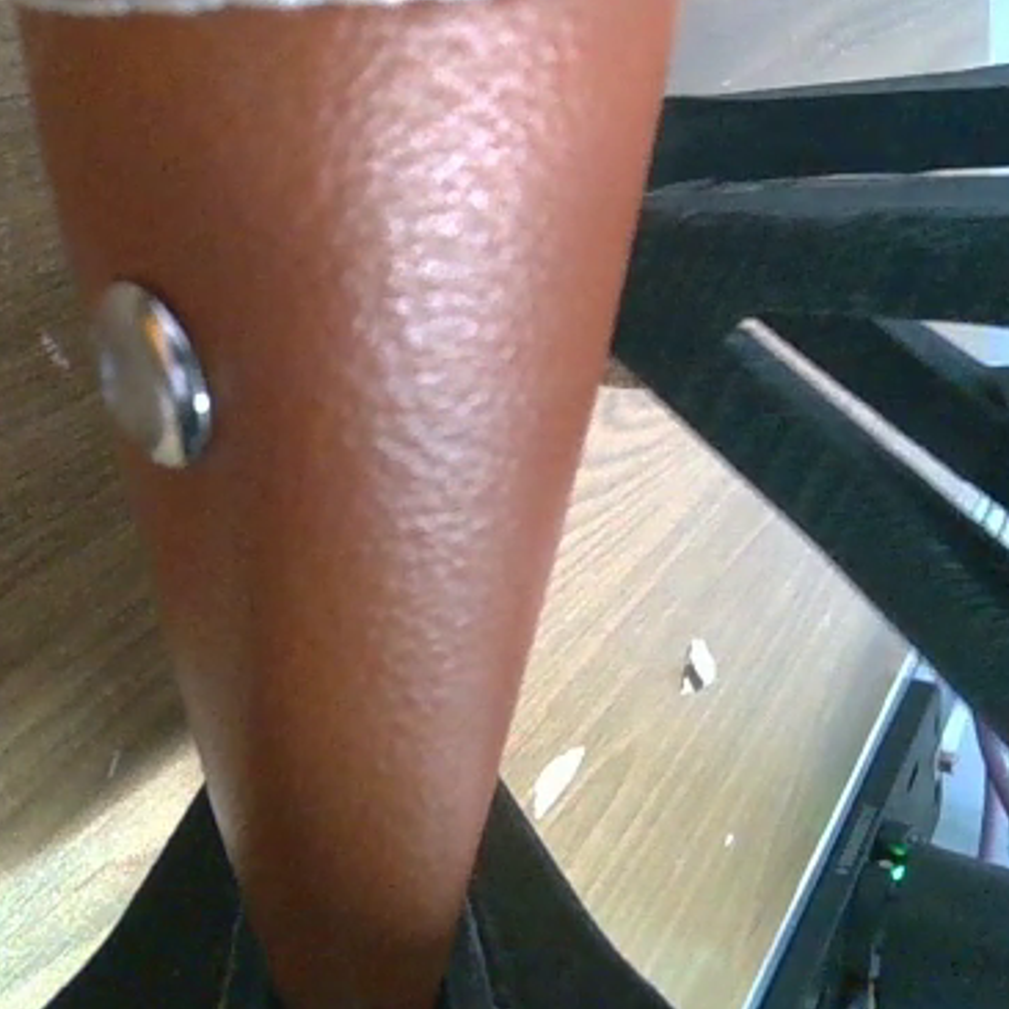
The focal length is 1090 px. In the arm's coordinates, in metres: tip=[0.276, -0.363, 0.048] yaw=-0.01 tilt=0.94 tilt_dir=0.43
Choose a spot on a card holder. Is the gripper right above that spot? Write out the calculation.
Card holder: pixel (357, 431)
Going straight down, the gripper lands at: (100, 710)
Error right in the picture ≈ -0.041 m, after correcting for the viewing angle (in raw pixels, the point is right of the landing spot)
Error up in the picture ≈ 0.039 m
Picture right, in the arm's axes = (cos(yaw), sin(yaw)) = (cos(-0.01), sin(-0.01)) = (1.000, -0.010)
Picture up, in the arm's axes = (-sin(yaw), cos(yaw)) = (0.010, 1.000)
Move = error right · picture right + error up · picture up = -0.041 · (1.000, -0.010) + 0.039 · (0.010, 1.000) = (-0.041, 0.039) m
Target = tip + move = (0.276, -0.363) + (-0.041, 0.039) = (0.235, -0.324) m
Distance to move = √((-0.041)² + 0.039²) = 0.057 m
Lined up (within 0.02 m)? 0.057 ≥ 0.02, so no
